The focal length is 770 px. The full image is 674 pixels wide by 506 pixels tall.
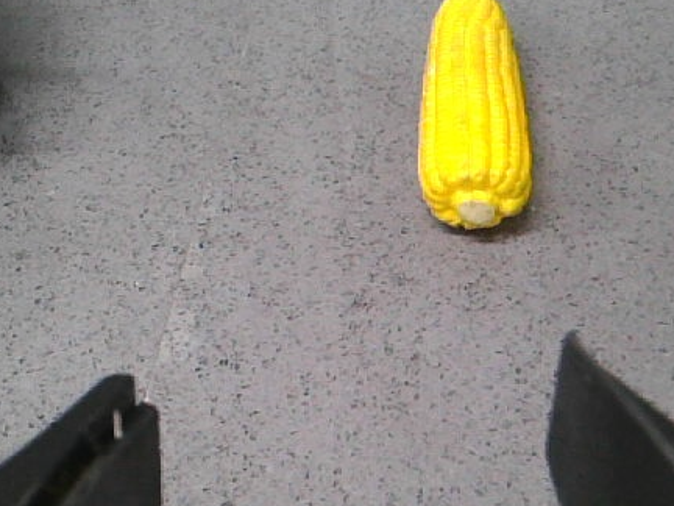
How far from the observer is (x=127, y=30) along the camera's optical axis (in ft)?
1.585

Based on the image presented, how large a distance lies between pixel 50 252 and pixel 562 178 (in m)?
0.253

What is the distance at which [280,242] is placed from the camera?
14.43 inches

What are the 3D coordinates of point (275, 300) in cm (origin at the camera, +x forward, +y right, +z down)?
(34.5, -2.8, 2.1)

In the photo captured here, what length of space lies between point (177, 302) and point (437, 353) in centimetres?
11.8

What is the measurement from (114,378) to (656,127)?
14.35 inches

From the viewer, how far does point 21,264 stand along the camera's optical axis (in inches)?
14.37

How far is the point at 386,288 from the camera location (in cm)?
34.7

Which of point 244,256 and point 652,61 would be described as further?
point 652,61

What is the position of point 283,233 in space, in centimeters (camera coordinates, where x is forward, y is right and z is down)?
(37.0, -2.6, -0.9)

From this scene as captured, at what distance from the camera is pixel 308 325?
1.101 feet

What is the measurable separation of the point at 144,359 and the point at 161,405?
0.024m

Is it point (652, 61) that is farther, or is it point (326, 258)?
point (652, 61)

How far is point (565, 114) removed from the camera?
0.415m

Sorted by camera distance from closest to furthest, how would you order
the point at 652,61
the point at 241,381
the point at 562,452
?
the point at 562,452 → the point at 241,381 → the point at 652,61

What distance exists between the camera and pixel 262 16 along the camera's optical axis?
0.488 metres

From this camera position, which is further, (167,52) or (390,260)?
(167,52)

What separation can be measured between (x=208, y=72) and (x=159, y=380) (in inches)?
8.12

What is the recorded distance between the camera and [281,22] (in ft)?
1.582

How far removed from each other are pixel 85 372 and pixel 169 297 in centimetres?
4.8

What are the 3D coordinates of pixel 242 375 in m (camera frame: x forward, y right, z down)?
(0.321, -0.039, 0.051)

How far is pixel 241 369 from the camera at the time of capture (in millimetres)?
324

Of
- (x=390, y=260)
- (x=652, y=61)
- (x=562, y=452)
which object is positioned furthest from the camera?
(x=652, y=61)
